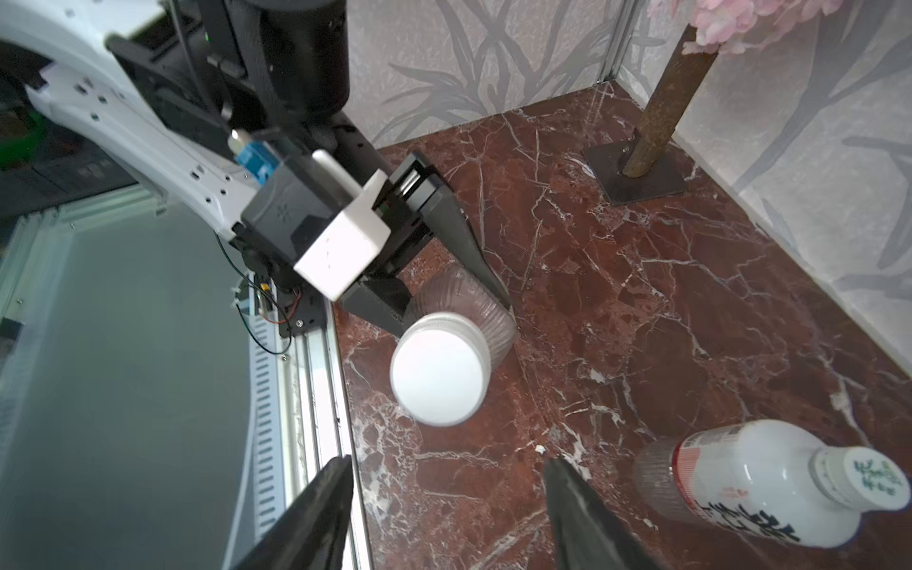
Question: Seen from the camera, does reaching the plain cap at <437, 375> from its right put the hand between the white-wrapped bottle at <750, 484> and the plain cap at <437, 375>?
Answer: yes

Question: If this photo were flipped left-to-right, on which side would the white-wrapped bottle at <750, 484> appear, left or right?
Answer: left

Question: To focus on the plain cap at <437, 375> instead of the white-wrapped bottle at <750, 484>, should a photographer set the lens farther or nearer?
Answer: nearer

